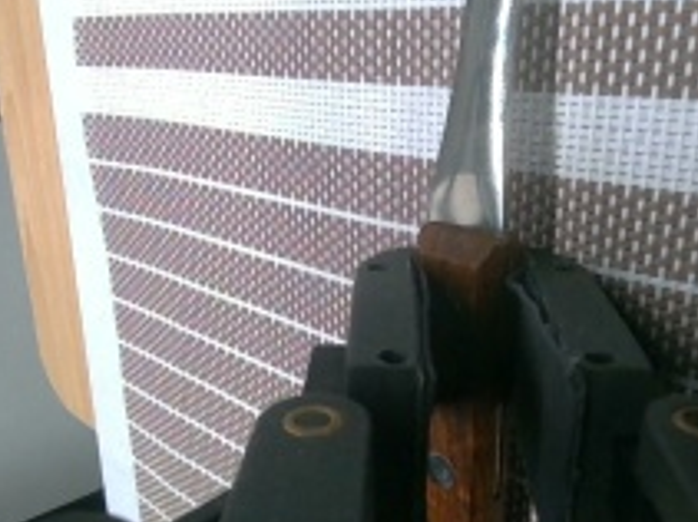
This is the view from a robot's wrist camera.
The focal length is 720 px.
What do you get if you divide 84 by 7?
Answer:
12
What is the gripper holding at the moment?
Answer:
It is holding the brown wooden handle of a metal utensil.
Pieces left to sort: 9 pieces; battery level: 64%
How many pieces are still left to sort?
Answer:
9 pieces
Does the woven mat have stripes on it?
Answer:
Yes, the woven mat has light and dark stripes.
Estimate depth: the spot at pixel (64, 335).
Answer:
29.2 cm
the spot at pixel (650, 391) further than 10 cm from cam
Yes or no?
Answer:
no
How much farther away does the coarse woven striped placemat at pixel (256, 123) sit than the spot at pixel (471, 355)?
Answer:
5.5 cm
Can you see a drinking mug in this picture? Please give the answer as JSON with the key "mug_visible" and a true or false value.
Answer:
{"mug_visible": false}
